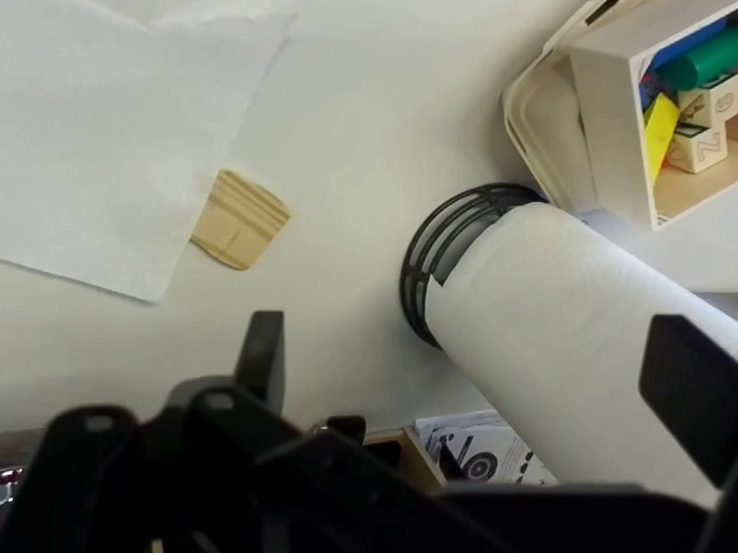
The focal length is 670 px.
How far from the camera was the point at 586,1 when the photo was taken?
531 millimetres

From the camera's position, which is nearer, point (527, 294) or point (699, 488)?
point (699, 488)

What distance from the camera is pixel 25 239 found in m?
0.444

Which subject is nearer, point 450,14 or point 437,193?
point 450,14

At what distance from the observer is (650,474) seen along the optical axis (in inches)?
14.73

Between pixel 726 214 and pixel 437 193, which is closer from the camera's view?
pixel 437 193

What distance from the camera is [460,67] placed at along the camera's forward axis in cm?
51.5

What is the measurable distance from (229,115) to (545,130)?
23.2 cm

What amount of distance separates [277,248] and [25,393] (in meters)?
0.220

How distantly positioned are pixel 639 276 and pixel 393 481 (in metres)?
0.400

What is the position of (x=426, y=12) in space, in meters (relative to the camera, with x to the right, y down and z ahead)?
(0.041, -0.190, 0.483)

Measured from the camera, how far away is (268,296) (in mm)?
540

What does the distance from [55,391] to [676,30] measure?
1.634 ft

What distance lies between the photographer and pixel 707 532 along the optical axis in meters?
0.079

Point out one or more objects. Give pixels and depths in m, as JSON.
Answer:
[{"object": "beige pack", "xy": [555, 125], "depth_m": 0.497}, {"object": "box", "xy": [610, 89], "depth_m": 0.442}]

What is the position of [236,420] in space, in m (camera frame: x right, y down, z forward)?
(-0.022, 0.024, 0.110)

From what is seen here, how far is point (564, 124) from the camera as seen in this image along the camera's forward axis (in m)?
0.495

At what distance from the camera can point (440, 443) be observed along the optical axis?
658mm
